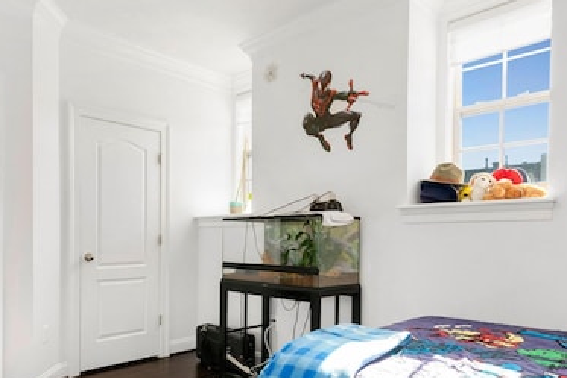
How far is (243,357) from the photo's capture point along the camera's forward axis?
11.5ft

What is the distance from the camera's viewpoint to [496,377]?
134 centimetres

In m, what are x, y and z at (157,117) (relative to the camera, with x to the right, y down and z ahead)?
(-1.13, -0.62, 4.15)

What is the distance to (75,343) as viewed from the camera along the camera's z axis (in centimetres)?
343

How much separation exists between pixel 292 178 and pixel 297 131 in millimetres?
358

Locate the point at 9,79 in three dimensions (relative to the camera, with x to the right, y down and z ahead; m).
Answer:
(-1.75, -0.69, 2.97)

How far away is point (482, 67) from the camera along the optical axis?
309 centimetres

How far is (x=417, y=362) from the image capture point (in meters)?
1.48

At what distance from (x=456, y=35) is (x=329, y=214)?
1.48 meters

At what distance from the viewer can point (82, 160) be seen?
11.9 feet

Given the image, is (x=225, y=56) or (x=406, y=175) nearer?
(x=406, y=175)

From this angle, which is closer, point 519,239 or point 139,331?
point 519,239

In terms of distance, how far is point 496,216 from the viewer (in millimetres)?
2518

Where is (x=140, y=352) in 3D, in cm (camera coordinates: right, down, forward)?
(-125, 144, 385)

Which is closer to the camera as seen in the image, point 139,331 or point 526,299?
point 526,299

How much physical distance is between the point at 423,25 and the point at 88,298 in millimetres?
3158

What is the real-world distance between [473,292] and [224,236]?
7.27 ft

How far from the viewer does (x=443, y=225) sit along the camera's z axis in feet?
8.99

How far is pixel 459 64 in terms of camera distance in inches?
125

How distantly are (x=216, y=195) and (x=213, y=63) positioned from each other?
124cm

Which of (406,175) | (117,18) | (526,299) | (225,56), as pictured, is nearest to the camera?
(526,299)

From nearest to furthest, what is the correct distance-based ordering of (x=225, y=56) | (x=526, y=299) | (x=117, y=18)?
1. (x=526, y=299)
2. (x=117, y=18)
3. (x=225, y=56)

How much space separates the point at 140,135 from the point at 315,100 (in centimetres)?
159
